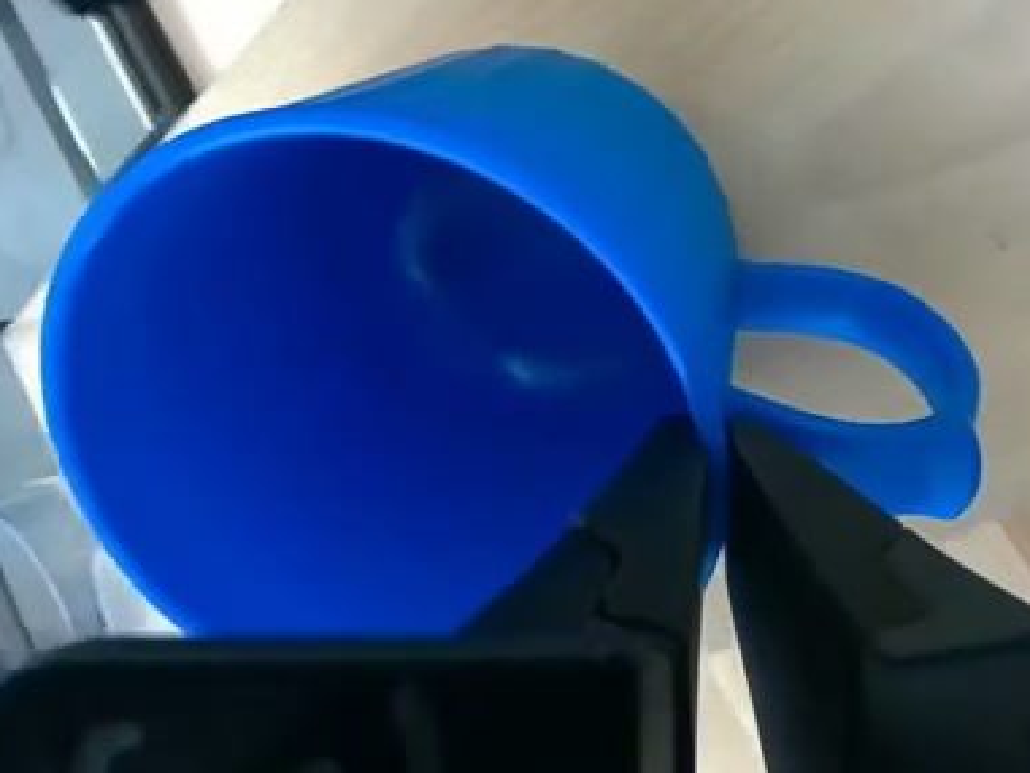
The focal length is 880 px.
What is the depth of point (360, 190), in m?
0.15
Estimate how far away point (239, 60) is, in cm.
24.0
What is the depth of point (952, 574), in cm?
6.6
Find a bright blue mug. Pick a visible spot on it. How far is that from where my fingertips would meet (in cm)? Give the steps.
Where the fingertips would meet: pixel (710, 453), depth ≈ 11.0 cm
Bright blue mug: pixel (401, 290), depth ≈ 16.8 cm
Forward = object depth - fingertip depth = 16.8 - 11.0 = 5.8 cm
Right of the fingertips ≈ -5.4 cm
Down from the fingertips ≈ -2.1 cm
Straight-line distance = sqrt(forward^2 + right^2 + down^2) = sqrt(5.8^2 + (-5.4)^2 + (-2.1)^2) = 8.2 cm
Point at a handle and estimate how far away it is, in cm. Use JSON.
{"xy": [906, 463], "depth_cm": 12.3}
